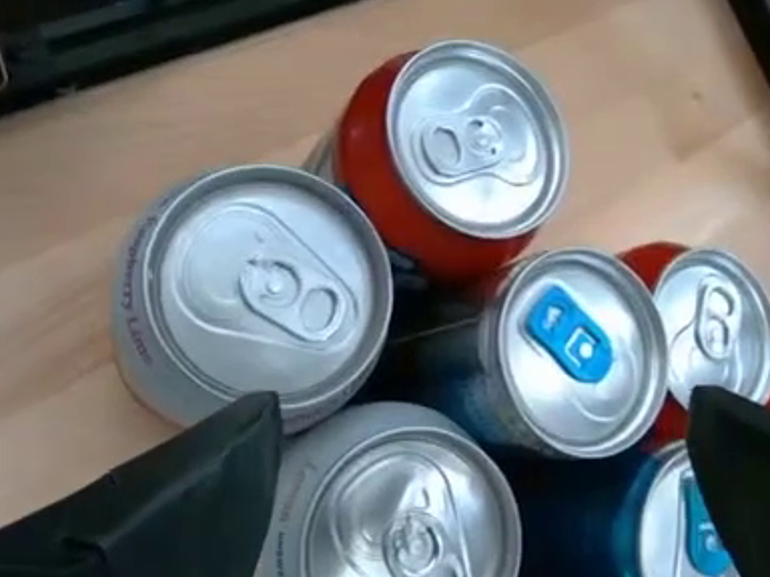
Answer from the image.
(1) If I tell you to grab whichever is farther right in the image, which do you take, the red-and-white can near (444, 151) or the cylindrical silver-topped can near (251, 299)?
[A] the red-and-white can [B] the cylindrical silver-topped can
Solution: [A]
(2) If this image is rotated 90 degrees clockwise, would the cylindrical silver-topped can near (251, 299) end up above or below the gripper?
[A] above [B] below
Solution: [A]
